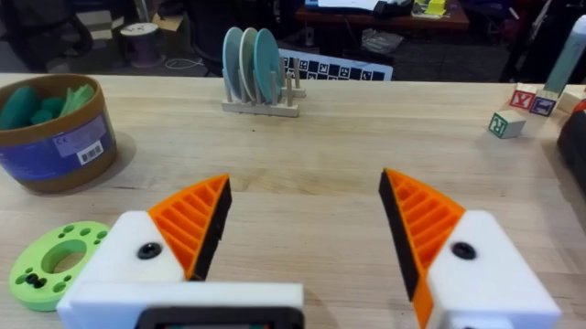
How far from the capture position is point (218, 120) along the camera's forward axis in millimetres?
535

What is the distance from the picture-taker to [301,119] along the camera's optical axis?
1.758 ft

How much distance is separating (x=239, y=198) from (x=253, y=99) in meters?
0.191

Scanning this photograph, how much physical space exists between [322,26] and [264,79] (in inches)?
40.16

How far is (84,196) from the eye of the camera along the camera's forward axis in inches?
15.82

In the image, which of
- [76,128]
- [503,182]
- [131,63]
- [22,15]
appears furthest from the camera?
[131,63]

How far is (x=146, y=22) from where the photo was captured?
3090 mm

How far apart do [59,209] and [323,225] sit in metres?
0.305

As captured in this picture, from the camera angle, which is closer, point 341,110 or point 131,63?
point 341,110

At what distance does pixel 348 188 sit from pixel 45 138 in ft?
1.109

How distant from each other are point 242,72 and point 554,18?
81.46 inches

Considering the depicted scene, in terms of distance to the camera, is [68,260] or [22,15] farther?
[22,15]

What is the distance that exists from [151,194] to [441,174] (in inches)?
14.34

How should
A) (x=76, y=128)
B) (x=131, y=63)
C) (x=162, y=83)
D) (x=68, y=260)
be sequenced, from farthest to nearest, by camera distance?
1. (x=131, y=63)
2. (x=162, y=83)
3. (x=76, y=128)
4. (x=68, y=260)

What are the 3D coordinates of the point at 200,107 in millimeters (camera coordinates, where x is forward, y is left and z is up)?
(567, 164, 89)

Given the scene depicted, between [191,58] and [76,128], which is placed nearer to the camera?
[76,128]

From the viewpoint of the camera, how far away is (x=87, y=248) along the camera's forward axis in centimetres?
32.4

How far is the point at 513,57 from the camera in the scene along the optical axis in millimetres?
2205

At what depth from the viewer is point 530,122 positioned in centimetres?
52.4

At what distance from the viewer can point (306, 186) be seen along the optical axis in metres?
0.415

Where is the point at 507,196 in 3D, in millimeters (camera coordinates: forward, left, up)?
(400, -252, -43)

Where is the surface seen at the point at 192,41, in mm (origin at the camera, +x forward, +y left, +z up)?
(1837, 572, 650)

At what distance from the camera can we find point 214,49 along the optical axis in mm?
1743
